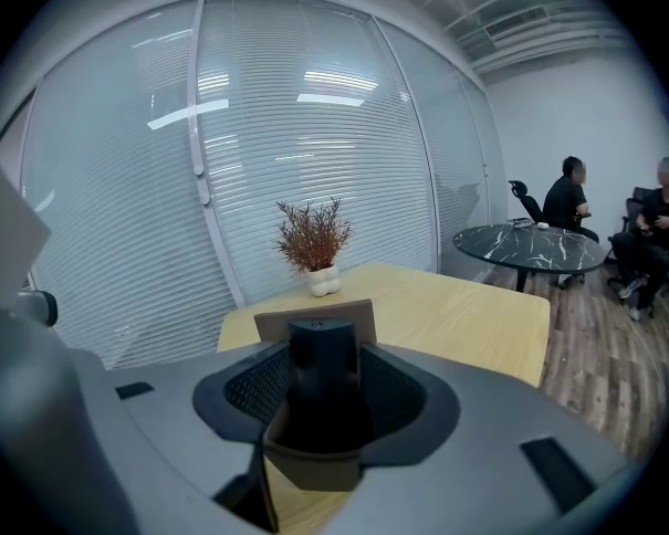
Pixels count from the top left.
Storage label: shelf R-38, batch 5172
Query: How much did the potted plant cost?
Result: The photo doesn't show what the plant cost, so I can't tell.
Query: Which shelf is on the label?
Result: The label gives shelf R-38.
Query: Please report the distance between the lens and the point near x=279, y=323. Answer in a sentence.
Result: Its depth is about 4.0 inches.
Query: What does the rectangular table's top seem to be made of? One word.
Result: Wood
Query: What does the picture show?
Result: A wide-angle view from a gripper shows a light-topped table with a reddish-brown plant in a white pot, glass panels with blinds behind it, and two people sitting near a dark round table.
